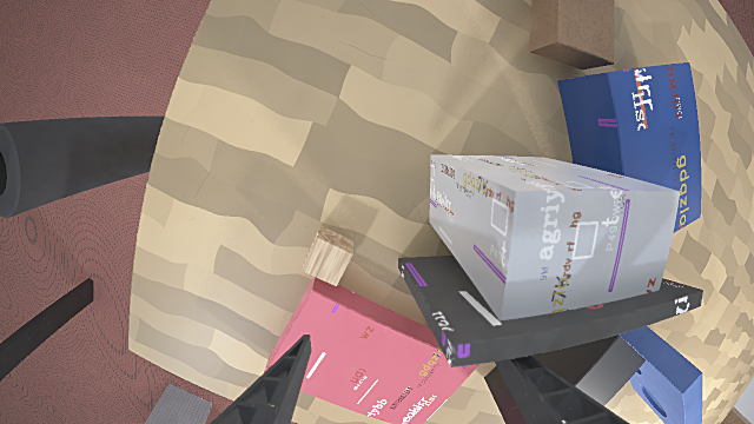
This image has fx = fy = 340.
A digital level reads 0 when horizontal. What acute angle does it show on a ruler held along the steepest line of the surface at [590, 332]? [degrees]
11

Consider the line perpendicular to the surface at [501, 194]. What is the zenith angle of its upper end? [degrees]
90

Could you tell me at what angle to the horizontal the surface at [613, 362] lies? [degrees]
0

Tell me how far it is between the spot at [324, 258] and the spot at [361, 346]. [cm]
6.7

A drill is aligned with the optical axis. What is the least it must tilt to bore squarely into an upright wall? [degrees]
75

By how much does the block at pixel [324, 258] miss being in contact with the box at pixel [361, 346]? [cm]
0.8

